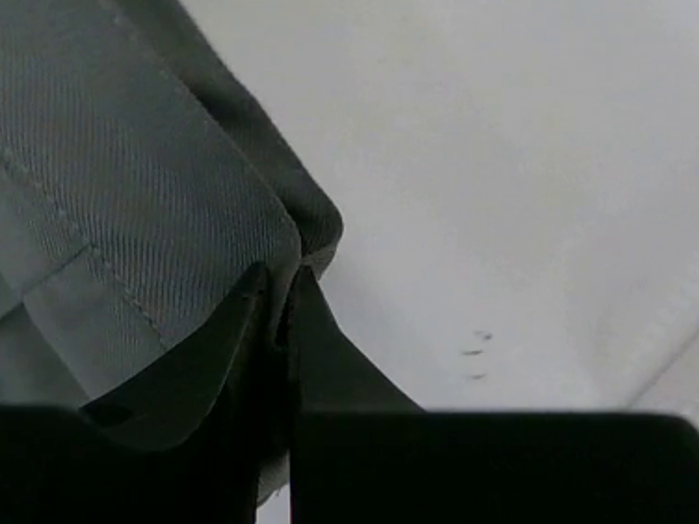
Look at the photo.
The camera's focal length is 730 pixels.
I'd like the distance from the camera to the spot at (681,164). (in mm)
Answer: 413 mm
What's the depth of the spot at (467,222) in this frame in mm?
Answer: 377 mm
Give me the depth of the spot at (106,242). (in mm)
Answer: 168 mm
